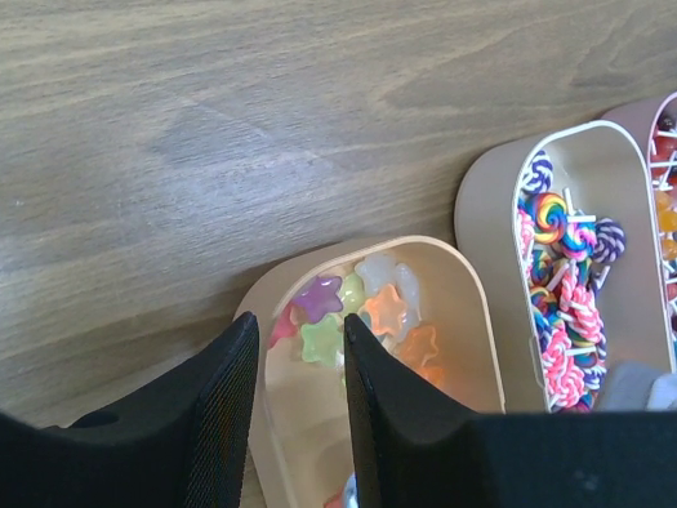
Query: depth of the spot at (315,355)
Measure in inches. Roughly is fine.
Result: Around 8 in.
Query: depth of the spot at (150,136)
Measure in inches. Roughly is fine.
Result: Around 7 in.
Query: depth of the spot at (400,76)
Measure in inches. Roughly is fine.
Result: Around 9 in.
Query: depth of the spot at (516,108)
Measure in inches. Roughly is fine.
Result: Around 11 in.
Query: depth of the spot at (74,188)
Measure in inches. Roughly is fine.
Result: Around 7 in.
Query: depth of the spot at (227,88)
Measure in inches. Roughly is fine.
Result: Around 8 in.
